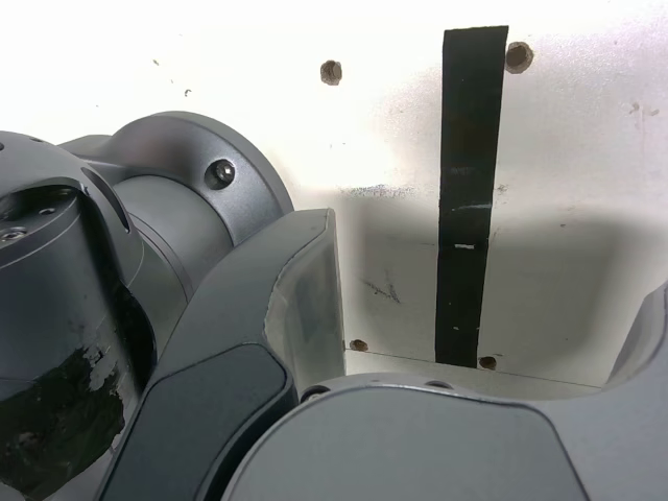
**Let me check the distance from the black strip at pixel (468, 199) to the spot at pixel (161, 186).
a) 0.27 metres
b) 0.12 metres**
b

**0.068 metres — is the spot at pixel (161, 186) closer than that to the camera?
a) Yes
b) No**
b

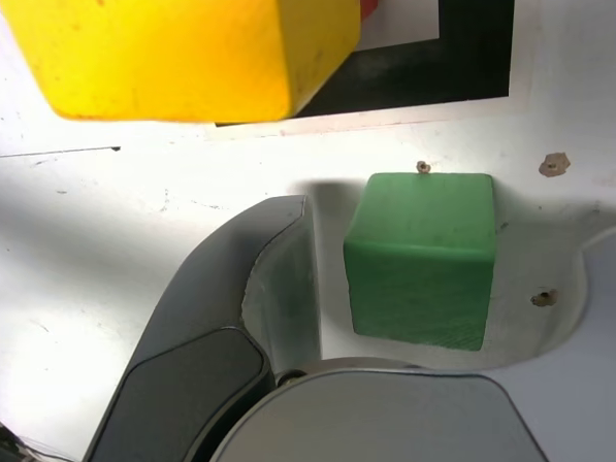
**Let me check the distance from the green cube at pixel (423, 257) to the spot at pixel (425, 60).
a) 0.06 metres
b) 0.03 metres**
a

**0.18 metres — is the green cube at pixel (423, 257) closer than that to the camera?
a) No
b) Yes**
b

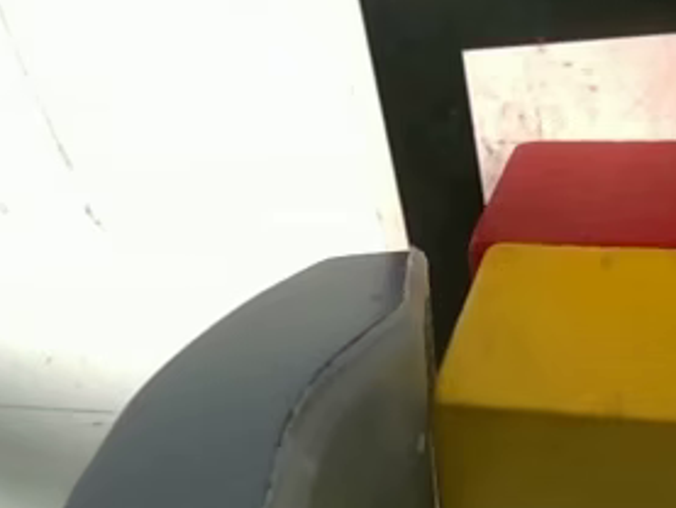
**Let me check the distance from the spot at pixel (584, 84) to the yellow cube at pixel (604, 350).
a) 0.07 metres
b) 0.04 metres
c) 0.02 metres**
a

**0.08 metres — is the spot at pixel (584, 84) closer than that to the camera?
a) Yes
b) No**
b

